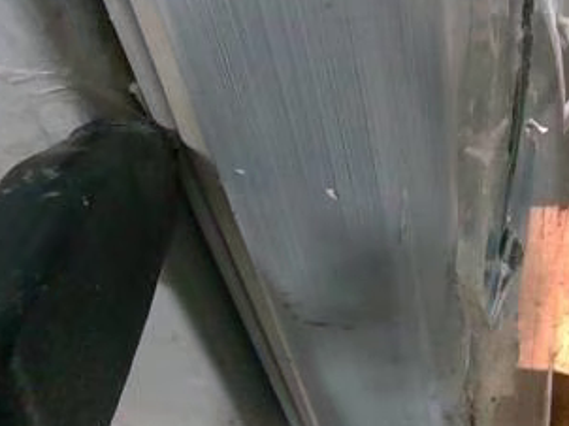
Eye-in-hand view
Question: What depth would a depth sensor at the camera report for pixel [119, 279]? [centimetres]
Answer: 8.4 centimeters

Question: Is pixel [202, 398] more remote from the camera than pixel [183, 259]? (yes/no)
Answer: yes

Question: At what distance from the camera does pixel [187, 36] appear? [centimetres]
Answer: 8.2 centimeters

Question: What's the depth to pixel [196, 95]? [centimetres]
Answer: 8.9 centimeters

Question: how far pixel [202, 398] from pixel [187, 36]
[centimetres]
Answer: 7.4 centimeters

